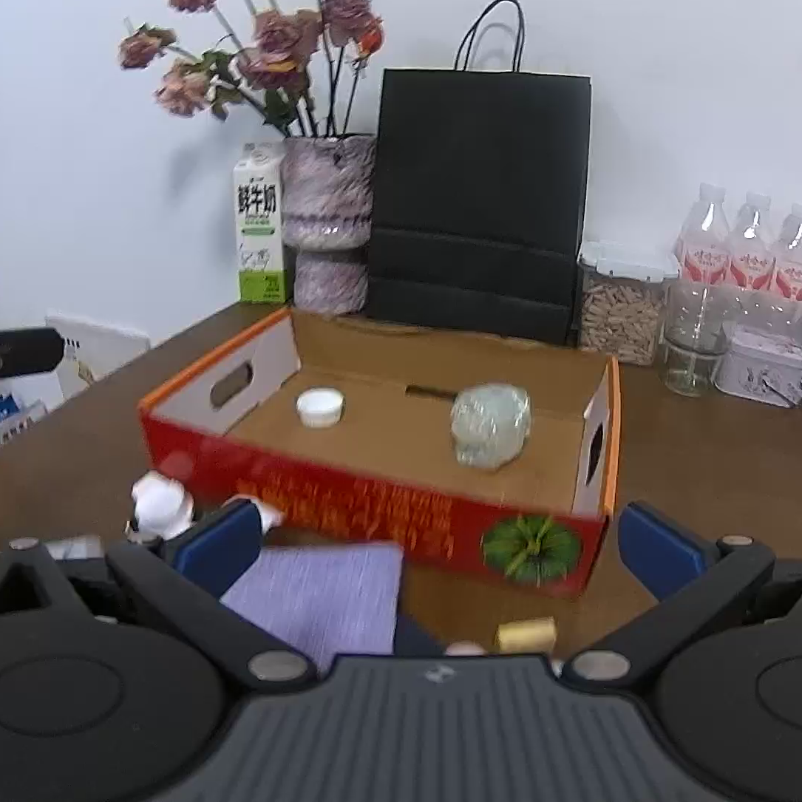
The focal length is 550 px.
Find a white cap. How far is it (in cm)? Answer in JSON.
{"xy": [319, 408], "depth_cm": 48.2}
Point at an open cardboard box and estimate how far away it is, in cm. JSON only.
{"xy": [367, 500], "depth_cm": 32.5}
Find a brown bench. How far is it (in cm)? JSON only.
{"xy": [736, 491], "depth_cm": 41.4}
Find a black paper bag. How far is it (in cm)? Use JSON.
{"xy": [476, 196], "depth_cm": 60.7}
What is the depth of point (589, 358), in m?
0.486
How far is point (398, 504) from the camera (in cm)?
32.0
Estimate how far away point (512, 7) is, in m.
0.592
